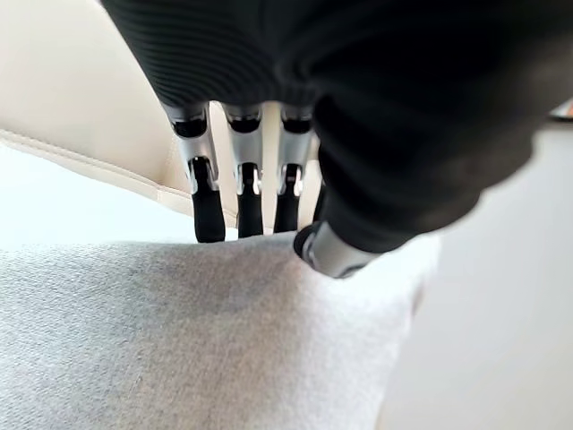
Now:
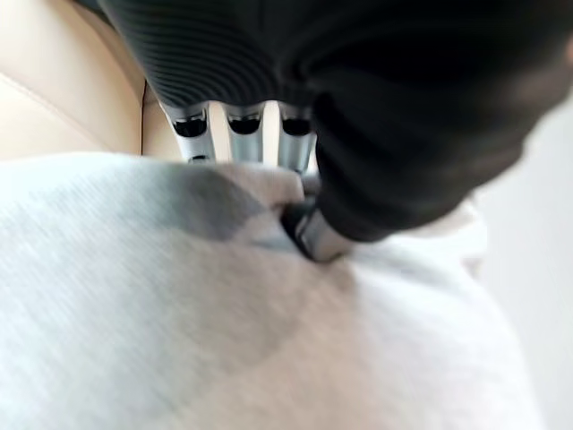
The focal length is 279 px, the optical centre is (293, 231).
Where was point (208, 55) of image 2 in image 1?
on the gripper
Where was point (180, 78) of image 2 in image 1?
on the gripper
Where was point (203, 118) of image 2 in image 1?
on the gripper
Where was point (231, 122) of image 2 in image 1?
on the gripper
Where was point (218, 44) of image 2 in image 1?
on the gripper
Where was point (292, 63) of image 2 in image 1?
on the gripper
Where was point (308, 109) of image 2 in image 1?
on the gripper
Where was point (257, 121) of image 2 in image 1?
on the gripper
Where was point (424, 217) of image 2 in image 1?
on the gripper
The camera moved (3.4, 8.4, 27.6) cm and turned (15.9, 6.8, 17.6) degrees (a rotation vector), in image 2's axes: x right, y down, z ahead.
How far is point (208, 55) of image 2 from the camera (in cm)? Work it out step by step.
Same point in image 1: it moves with the camera, so can't triangulate
Estimated depth ≈ 6.9 cm
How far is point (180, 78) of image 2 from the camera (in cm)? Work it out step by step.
Same point in image 1: it moves with the camera, so can't triangulate
Estimated depth ≈ 8.1 cm
